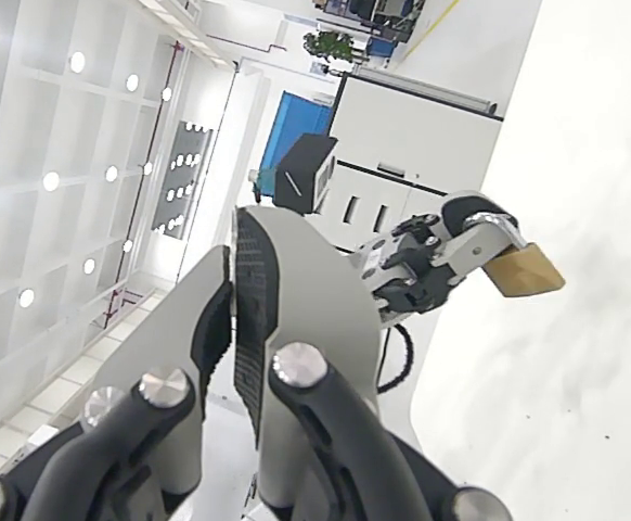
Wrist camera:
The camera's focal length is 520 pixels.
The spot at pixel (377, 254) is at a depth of 15.1 inches.
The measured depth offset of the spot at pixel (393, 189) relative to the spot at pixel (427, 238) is 74.2 inches.
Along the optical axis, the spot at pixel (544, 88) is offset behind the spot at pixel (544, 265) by 8.8 inches.
